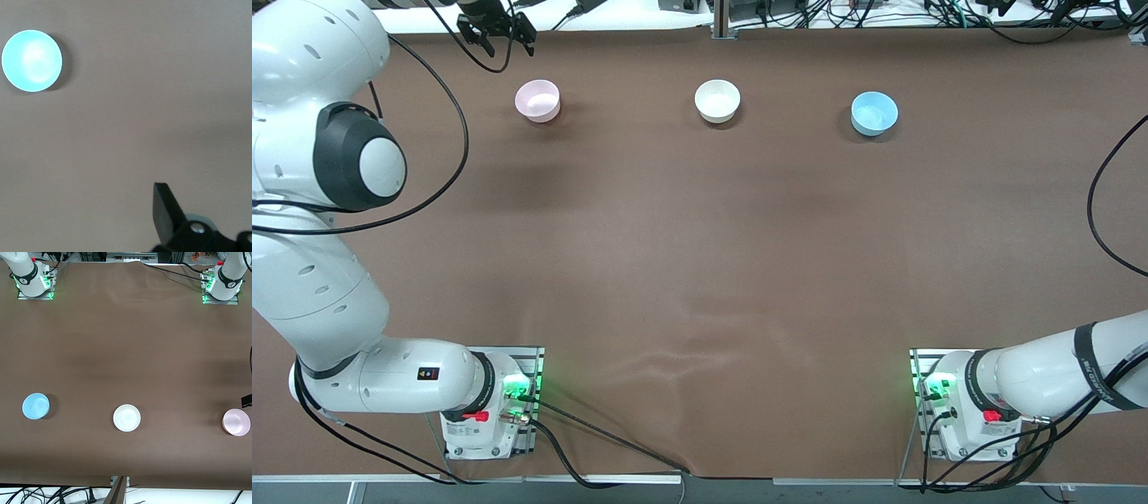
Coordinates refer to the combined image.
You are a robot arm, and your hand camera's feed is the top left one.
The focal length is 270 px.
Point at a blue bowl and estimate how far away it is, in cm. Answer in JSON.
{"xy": [31, 60], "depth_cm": 56.1}
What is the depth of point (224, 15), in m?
0.533
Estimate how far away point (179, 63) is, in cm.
54.9
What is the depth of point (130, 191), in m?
0.588
